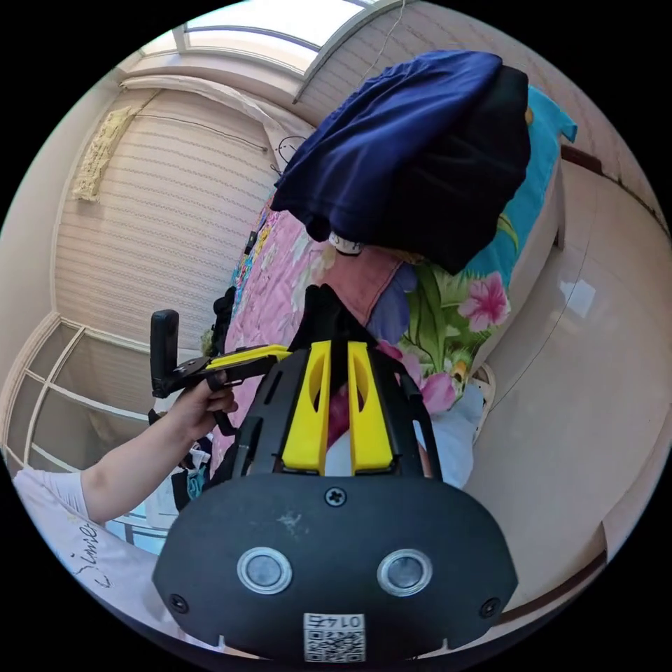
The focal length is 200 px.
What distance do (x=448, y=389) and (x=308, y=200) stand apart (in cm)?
23.5

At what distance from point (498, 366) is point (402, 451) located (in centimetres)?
57.6

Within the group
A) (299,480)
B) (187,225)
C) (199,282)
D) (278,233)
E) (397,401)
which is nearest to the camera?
(299,480)

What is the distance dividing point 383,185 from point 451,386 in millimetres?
182

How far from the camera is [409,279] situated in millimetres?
159

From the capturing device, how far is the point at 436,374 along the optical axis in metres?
0.177

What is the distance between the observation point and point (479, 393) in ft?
1.321

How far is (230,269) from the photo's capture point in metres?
1.542

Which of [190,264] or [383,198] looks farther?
[190,264]

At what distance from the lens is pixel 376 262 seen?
0.175 m

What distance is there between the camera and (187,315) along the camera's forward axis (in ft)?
5.260

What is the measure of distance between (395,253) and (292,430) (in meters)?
0.157

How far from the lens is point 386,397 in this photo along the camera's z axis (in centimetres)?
7.9

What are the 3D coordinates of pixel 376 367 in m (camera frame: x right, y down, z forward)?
(0.020, 0.013, 0.095)

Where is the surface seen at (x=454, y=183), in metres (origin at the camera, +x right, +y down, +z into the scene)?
(0.065, -0.086, 0.075)

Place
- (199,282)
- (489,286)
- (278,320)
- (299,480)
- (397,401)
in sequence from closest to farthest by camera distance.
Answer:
1. (299,480)
2. (397,401)
3. (489,286)
4. (278,320)
5. (199,282)

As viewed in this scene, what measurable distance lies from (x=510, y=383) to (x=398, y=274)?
516 millimetres

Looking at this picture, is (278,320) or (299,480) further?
(278,320)

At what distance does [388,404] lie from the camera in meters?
0.076

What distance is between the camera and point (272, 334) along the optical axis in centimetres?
36.3

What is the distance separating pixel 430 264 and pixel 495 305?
0.254 ft

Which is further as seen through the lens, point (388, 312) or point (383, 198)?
point (388, 312)

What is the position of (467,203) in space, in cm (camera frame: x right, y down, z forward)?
(7.5, -7.8, 8.1)
